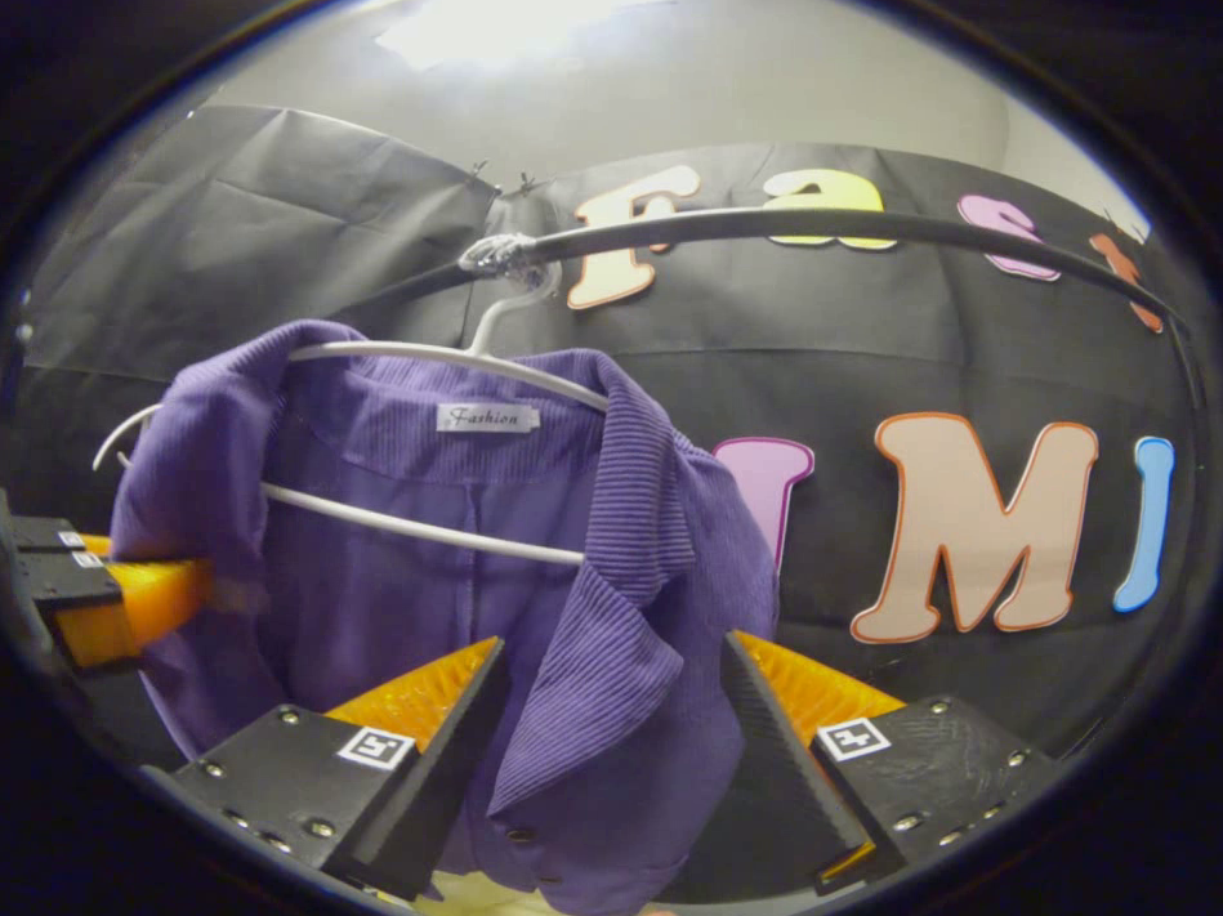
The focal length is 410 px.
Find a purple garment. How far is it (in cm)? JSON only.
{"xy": [347, 599], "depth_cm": 14.3}
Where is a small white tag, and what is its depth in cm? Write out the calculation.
Pixel: (462, 416)
Endpoints: (437, 418), (539, 418)
Size in pixels = 539 - 437 = 102 px
Physical size ≈ 5.0 cm
Depth = focal length × physical size / size in pixels = 410 × 5.0 / 102 = 20.1 cm
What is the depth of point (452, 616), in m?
0.165
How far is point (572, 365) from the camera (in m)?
0.210
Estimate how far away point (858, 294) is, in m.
0.453
